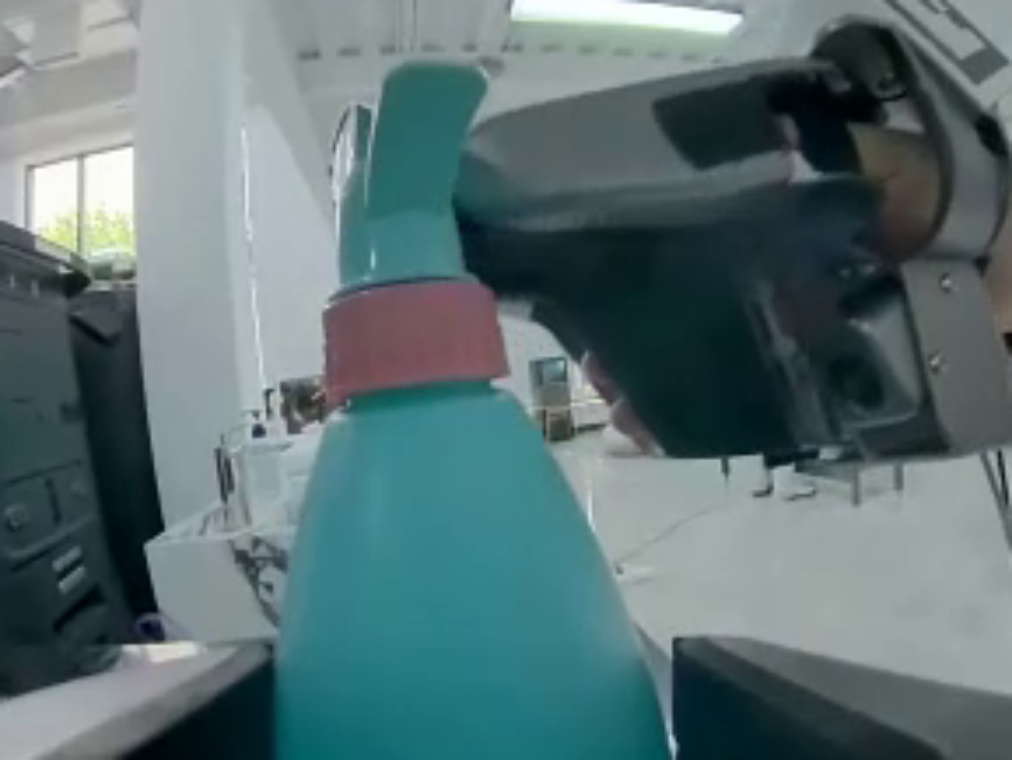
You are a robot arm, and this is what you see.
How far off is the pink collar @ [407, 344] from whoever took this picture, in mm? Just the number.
103
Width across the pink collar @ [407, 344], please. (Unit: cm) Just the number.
2.1
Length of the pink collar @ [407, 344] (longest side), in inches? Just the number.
1.4
